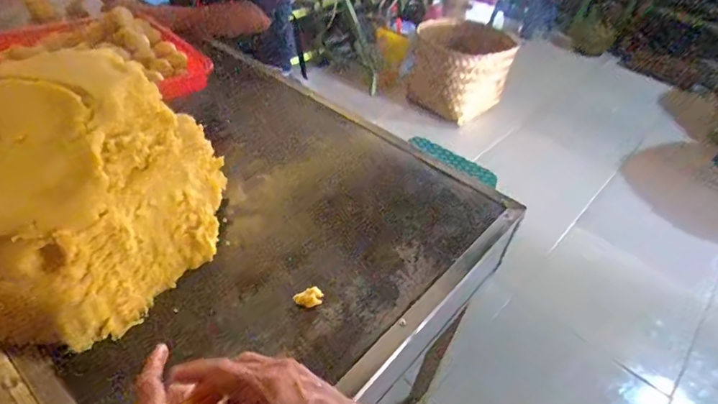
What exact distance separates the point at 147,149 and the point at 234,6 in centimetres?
76.0

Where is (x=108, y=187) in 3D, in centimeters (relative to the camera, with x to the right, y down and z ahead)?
(-24.4, -1.4, 44.1)

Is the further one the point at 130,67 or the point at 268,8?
the point at 268,8

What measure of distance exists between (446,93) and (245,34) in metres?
1.076

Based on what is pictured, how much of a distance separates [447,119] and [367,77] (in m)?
0.461

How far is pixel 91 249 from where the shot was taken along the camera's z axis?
436mm

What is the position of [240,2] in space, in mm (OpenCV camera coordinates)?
(-289, -487, 1100)

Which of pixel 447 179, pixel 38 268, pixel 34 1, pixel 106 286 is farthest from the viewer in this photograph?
pixel 34 1

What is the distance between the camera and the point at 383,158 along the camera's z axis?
78.5 centimetres

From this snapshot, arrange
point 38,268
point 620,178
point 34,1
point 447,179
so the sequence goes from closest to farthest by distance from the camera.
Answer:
1. point 38,268
2. point 447,179
3. point 34,1
4. point 620,178

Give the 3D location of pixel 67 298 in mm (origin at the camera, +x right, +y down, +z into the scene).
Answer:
(-280, 93, 433)

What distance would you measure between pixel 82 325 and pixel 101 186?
0.485ft

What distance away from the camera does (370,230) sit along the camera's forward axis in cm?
60.1

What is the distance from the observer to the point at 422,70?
200.8 centimetres

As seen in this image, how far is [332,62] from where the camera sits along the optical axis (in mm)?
2333

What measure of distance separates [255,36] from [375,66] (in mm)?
1153

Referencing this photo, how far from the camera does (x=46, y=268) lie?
16.36 inches

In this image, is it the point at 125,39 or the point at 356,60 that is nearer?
the point at 125,39

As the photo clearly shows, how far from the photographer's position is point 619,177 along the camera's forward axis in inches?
69.26

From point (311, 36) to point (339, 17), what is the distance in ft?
0.720

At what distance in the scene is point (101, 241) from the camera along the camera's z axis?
44.7 centimetres

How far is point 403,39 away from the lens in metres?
2.317

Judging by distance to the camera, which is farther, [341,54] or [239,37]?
[341,54]
